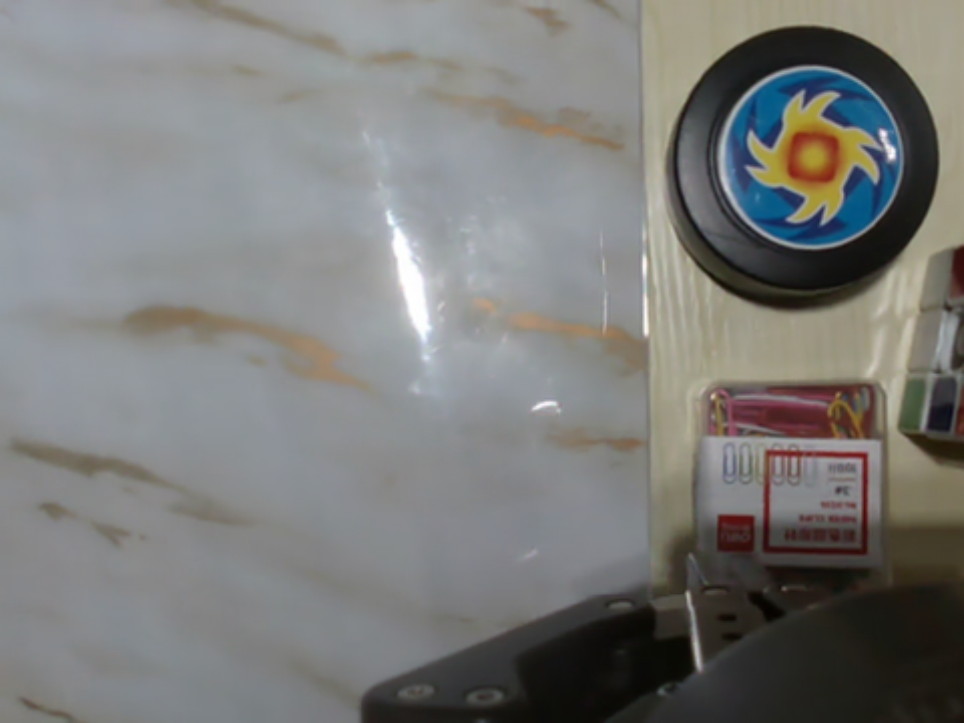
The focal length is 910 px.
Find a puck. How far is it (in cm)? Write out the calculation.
Pixel: (802, 163)
Edge pixels: (670, 176), (937, 144)
Size in the image = √((937 - 670)² + (176 - 144)²) = 269 px
Real size ≈ 7.4 cm
Depth = focal length · real size / size in the image = 910 · 7.4 / 269 = 25.0 cm
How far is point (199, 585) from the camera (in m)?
0.400
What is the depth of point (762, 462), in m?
0.250
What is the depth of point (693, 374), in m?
0.276
